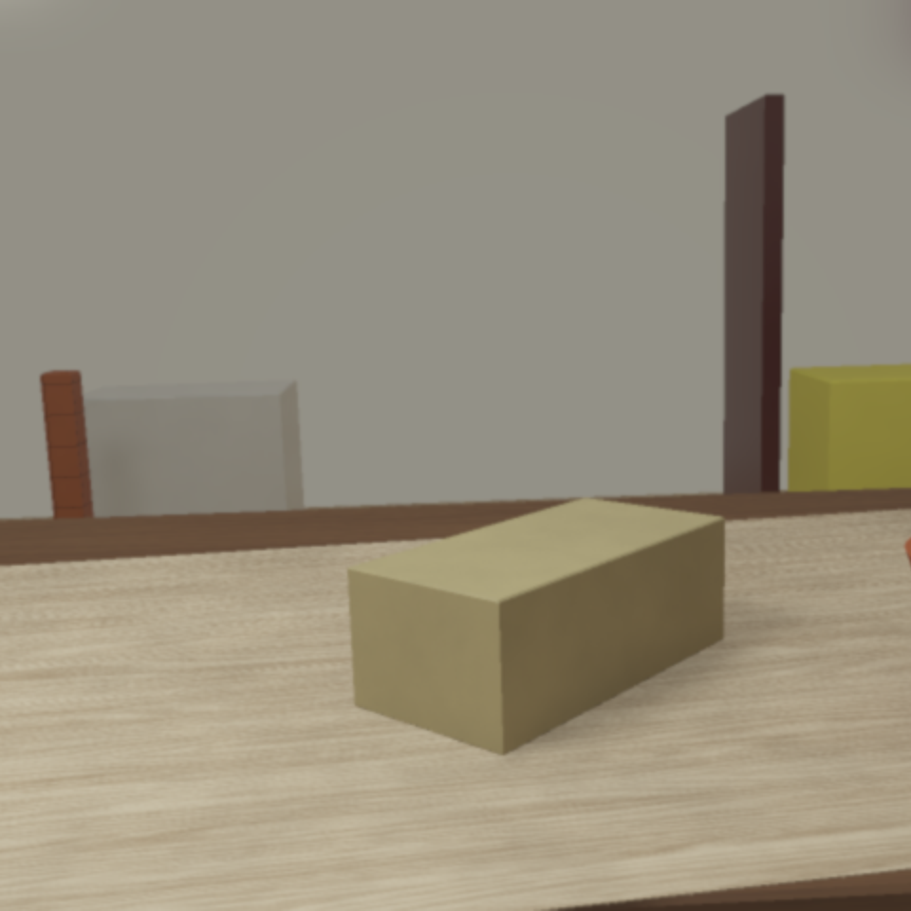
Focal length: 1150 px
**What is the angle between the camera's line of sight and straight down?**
80°.

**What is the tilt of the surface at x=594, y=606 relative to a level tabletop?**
90°.

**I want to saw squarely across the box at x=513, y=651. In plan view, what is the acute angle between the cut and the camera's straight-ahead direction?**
47°.

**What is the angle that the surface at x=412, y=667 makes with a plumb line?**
0°.

